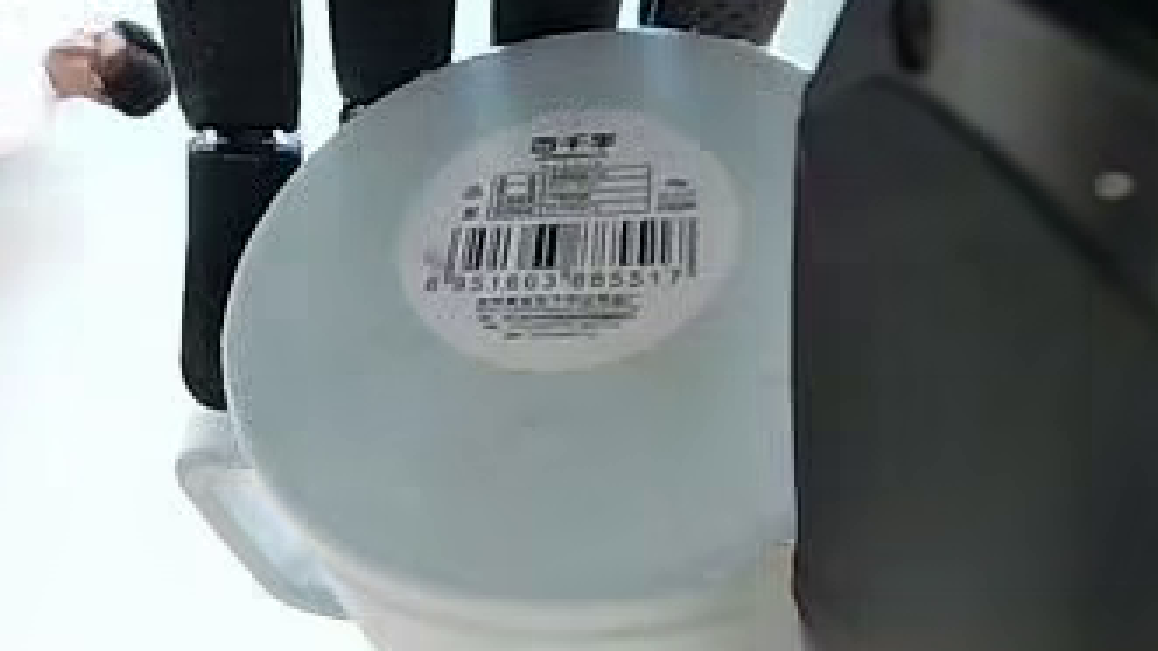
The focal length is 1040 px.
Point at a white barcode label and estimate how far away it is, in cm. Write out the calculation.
Position in the image: (572, 239)
Endpoints: (400, 239), (736, 239)
Size in pixels = 736 − 400 = 336 px
Actual size ≈ 3.0 cm
Distance from the camera = focal length × actual size / size in pixels = 1040 × 3.0 / 336 = 9.3 cm
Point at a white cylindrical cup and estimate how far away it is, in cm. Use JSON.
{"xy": [509, 327], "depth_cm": 8.6}
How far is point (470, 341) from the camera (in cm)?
8.7
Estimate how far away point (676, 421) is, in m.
0.077
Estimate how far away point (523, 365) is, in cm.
8.4
